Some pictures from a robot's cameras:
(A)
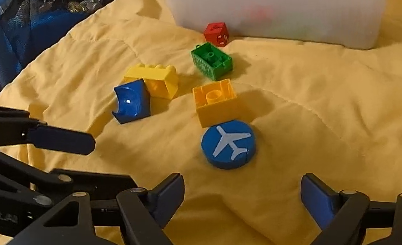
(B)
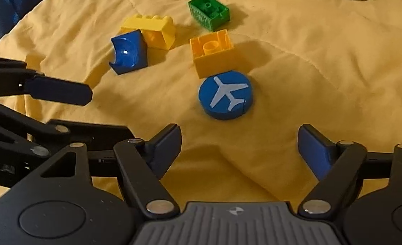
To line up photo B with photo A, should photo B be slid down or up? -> down
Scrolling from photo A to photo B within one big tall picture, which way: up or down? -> down
